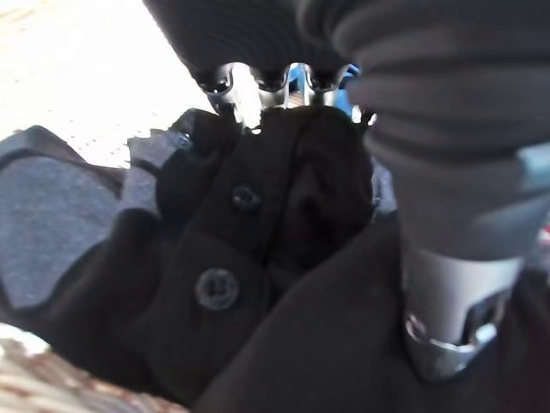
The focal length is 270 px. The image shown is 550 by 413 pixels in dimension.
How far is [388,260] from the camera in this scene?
90 millimetres

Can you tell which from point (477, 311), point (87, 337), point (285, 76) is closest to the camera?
point (477, 311)

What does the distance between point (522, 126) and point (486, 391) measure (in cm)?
8.1

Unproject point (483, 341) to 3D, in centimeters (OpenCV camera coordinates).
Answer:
(5.3, 3.1, 7.1)

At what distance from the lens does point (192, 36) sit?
71 millimetres

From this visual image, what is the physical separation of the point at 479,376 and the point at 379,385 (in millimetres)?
33

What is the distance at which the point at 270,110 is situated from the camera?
0.139 m

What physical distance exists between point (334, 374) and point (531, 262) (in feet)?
0.294

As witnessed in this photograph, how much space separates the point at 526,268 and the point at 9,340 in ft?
0.772

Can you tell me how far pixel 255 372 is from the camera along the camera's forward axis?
3.13 inches

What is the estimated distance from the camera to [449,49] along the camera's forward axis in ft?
0.130

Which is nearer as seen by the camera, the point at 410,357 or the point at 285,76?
the point at 410,357

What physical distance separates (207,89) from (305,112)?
4.9 cm

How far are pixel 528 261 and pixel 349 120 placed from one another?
0.313 ft

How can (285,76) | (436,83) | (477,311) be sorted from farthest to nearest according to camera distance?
(285,76) > (477,311) > (436,83)

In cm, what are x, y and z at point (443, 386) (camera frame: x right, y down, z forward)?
(4.8, 4.9, 8.0)

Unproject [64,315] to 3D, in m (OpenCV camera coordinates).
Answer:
(-0.079, 0.034, 0.097)

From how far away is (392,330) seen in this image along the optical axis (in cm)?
8.2

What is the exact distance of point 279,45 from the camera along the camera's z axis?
2.74 inches

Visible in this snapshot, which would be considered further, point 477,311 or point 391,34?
point 477,311

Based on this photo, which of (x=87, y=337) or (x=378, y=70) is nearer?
(x=378, y=70)

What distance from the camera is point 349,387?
0.249 ft

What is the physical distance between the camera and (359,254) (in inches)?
3.69
